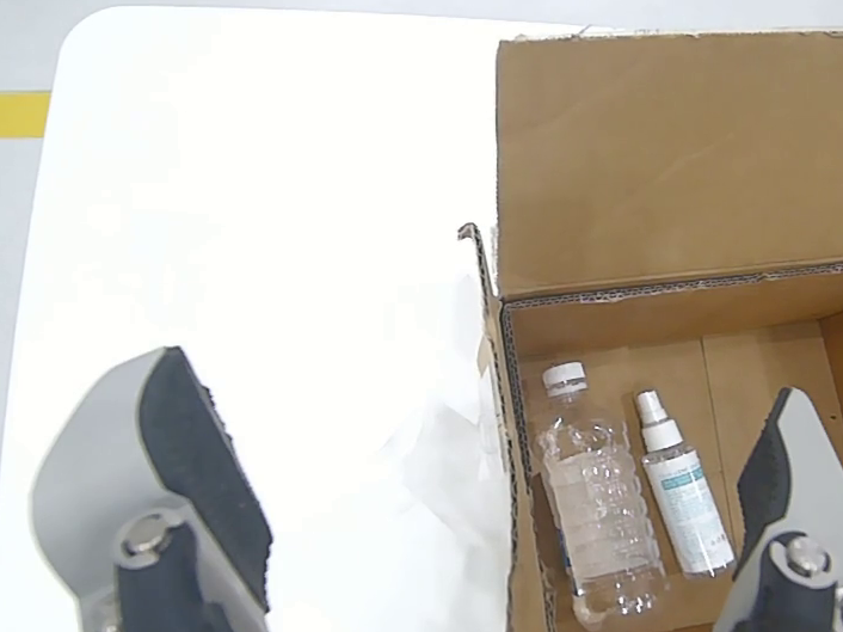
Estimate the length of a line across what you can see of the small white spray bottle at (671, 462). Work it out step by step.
True size ≈ 14.0 cm
Opposite edges: (646, 391), (712, 577)
Size in the image = √((712 − 646)² + (577 − 391)²) = 197 px
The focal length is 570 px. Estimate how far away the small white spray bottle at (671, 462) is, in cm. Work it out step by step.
Distance from the camera = focal length × true size / size in the image = 570 × 14.0 / 197 = 40.5 cm
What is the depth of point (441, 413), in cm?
44.3
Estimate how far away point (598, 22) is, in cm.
123.0
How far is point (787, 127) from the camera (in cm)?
24.8
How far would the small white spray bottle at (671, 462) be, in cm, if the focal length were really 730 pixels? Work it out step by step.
Distance from the camera = focal length × true size / size in the image = 730 × 14.0 / 197 = 51.9 cm
